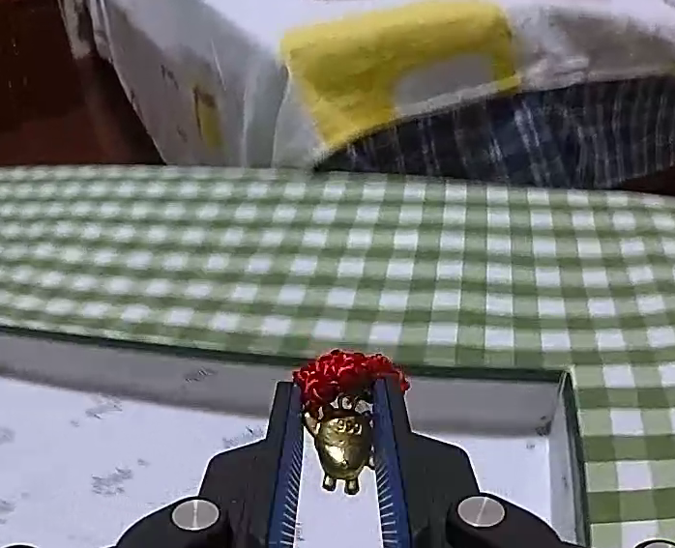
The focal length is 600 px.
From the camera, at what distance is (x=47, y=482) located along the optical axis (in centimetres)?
22.8

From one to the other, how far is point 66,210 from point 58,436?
0.837 ft

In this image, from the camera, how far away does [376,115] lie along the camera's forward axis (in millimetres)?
471

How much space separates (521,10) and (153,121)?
802 millimetres

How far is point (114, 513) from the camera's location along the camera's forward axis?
0.22m

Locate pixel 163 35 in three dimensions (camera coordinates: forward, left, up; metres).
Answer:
(0.752, 0.242, 0.330)

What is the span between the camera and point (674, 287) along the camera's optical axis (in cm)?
30.4

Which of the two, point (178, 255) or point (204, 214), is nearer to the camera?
point (178, 255)

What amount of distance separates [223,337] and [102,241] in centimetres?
15.8

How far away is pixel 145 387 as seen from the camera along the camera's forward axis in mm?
259

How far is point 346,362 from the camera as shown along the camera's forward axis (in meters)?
0.13

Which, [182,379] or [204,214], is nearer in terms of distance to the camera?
[182,379]

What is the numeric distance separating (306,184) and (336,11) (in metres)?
0.18

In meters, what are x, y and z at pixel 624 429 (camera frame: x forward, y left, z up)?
(0.227, -0.122, -0.068)

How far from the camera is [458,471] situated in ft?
0.28

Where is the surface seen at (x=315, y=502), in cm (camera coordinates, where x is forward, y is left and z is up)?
(21.6, 0.8, -8.7)

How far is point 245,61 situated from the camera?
485mm

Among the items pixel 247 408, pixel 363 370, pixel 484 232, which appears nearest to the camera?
pixel 363 370

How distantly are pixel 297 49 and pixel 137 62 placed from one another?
75.7 cm

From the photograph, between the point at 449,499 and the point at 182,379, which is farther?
the point at 182,379

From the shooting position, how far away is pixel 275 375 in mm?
238

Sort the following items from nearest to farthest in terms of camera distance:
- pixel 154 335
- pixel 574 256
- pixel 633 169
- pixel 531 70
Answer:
1. pixel 154 335
2. pixel 574 256
3. pixel 531 70
4. pixel 633 169

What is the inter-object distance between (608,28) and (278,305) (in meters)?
0.47
